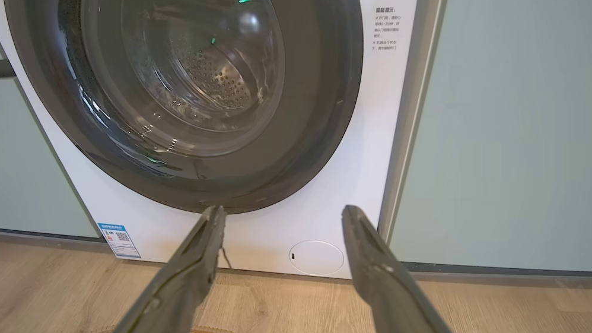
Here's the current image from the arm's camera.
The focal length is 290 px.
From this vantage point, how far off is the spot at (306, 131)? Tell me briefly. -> The spot at (306, 131) is at a depth of 16.0 in.
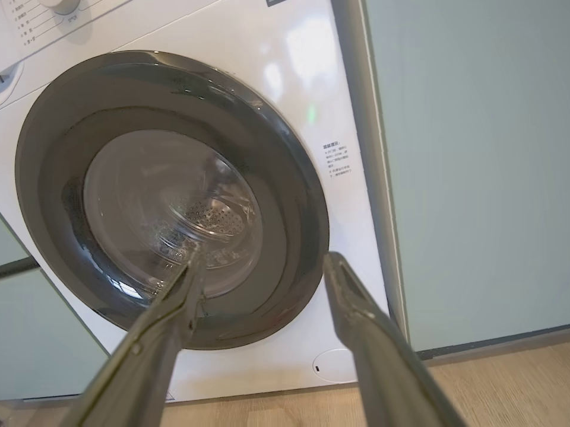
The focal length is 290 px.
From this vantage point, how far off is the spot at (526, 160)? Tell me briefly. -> The spot at (526, 160) is at a depth of 17.0 in.
